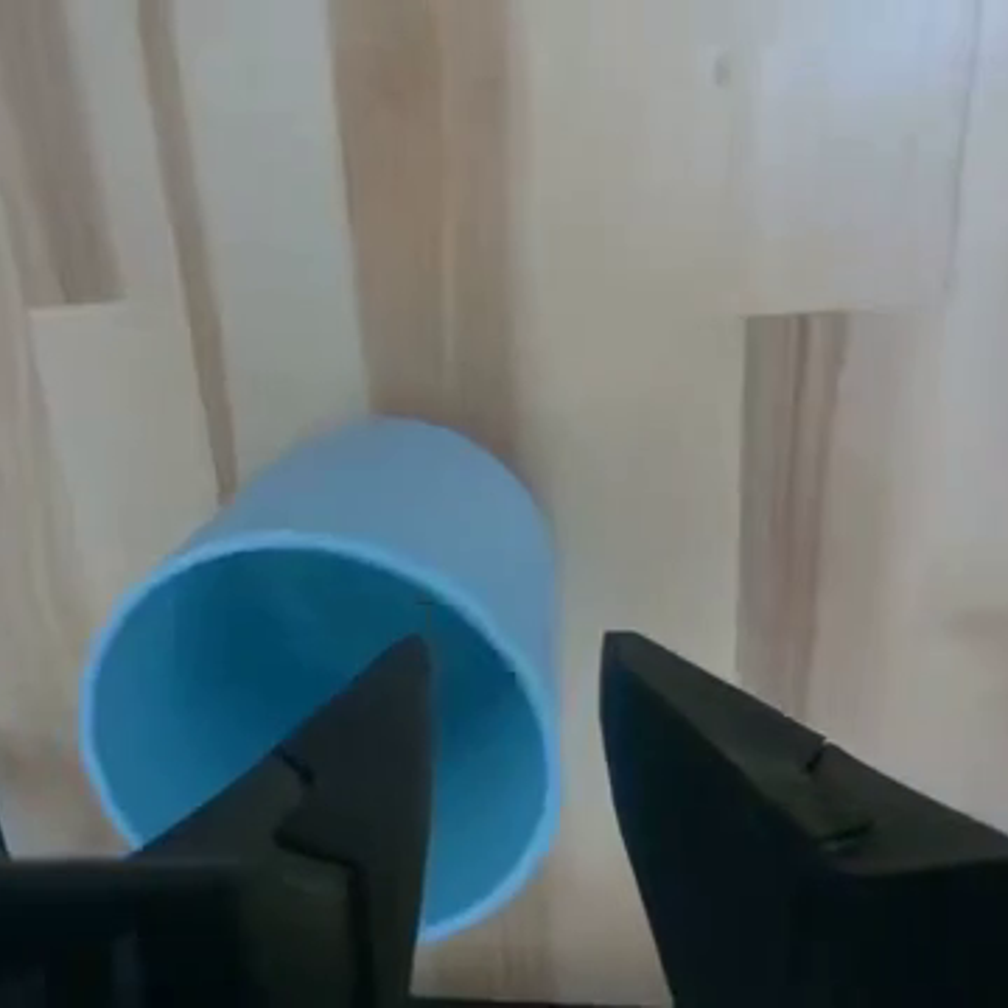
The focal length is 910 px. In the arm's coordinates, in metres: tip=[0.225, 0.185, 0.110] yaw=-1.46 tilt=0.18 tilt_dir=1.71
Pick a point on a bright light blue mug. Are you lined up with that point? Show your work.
Bright light blue mug: at (379, 544)
Where the gripper would land: (564, 407)
Error right in the image ~ -0.023 m
Error up in the image ~ 0.002 m
Image right, in the arm's axes = (cos(yaw), sin(yaw)) = (cos(-1.46), sin(-1.46)) = (0.111, -0.994)
Image up, in the arm's axes = (-sin(yaw), cos(yaw)) = (0.994, 0.111)
Move = error right * image right + error up * image up = -0.023 * (0.111, -0.994) + 0.002 * (0.994, 0.111) = (-0.001, 0.023) m
Goal = tip + move = (0.225, 0.185) + (-0.001, 0.023) = (0.224, 0.208) m
Distance to move = sqrt((-0.001)**2 + 0.023**2) = 0.023 m
Lined up (within 0.02 m)? 0.023 >= 0.02, so no
